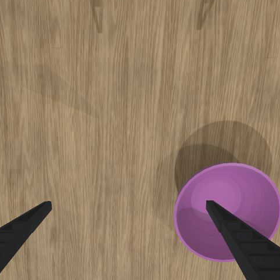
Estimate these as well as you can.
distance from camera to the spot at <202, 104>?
281 millimeters.
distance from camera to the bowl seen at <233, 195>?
299 millimeters.
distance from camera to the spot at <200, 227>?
298 millimeters.
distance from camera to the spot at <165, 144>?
290 millimeters.
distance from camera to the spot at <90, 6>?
261 millimeters.
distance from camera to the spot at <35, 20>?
263 millimeters.
